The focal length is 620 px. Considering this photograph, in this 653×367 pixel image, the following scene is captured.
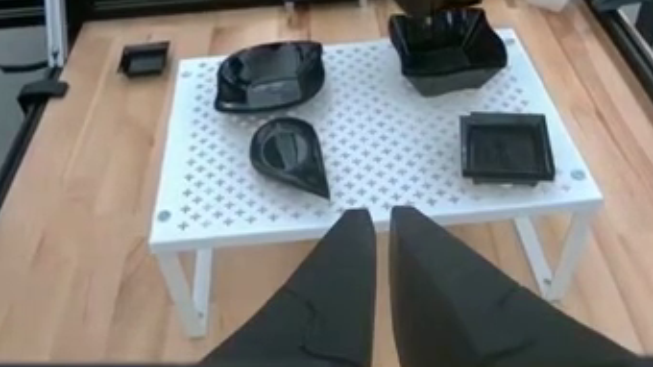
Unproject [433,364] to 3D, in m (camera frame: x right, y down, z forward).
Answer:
(0.013, 0.022, 0.078)

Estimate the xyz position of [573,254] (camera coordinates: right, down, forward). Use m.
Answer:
(0.194, 0.055, 0.495)

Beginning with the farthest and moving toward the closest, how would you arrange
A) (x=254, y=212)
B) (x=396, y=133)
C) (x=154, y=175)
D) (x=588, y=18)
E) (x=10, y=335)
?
(x=588, y=18), (x=154, y=175), (x=10, y=335), (x=396, y=133), (x=254, y=212)

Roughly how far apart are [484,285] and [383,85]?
469 mm

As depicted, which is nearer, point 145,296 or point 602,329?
point 602,329

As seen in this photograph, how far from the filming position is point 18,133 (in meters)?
0.730

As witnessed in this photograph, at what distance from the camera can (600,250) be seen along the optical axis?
571 mm

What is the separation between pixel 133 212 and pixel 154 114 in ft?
0.490

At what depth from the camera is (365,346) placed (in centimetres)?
6.3

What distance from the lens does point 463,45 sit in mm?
507

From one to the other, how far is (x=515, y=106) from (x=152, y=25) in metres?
0.568

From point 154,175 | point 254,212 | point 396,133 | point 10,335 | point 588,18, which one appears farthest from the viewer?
point 588,18

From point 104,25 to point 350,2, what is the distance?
0.355m

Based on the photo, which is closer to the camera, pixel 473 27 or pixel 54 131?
pixel 473 27

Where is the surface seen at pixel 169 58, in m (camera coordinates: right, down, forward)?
(-0.207, -0.166, 0.810)

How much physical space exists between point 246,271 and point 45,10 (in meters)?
0.494

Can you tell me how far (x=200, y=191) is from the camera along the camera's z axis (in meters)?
0.461

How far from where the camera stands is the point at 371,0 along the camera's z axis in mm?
879

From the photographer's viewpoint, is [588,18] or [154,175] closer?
[154,175]

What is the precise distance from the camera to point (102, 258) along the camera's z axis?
598mm

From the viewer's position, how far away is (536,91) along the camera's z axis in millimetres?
509

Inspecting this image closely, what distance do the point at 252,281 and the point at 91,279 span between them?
5.94 inches

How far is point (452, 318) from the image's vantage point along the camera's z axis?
69 millimetres
